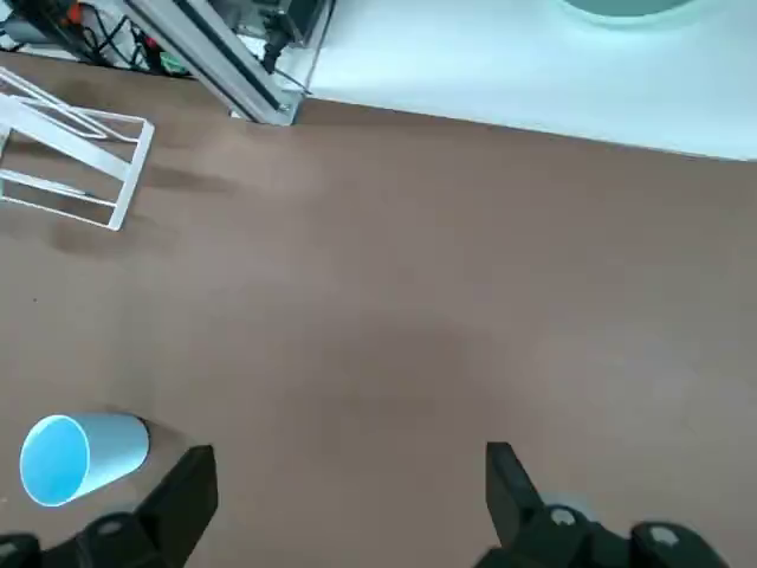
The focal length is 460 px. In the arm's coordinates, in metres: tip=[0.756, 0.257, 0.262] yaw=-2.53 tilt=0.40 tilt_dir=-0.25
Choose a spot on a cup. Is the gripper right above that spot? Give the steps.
Cup: at (75, 454)
Going straight down, the gripper lands at: (449, 399)
Error right in the image ≈ -0.362 m
Error up in the image ≈ -0.055 m
Image right, in the arm's axes = (cos(yaw), sin(yaw)) = (cos(-2.53), sin(-2.53)) = (-0.819, -0.574)
Image up, in the arm's axes = (-sin(yaw), cos(yaw)) = (0.574, -0.819)
Move = error right · image right + error up · image up = -0.362 · (-0.819, -0.574) + (-0.055) · (0.574, -0.819) = (0.265, 0.253) m
New position = tip + move = (0.756, 0.257) + (0.265, 0.253) = (1.021, 0.510) m
Distance to move = √(0.265² + 0.253²) = 0.366 m
Lined up (within 0.02 m)? 0.366 ≥ 0.02, so no
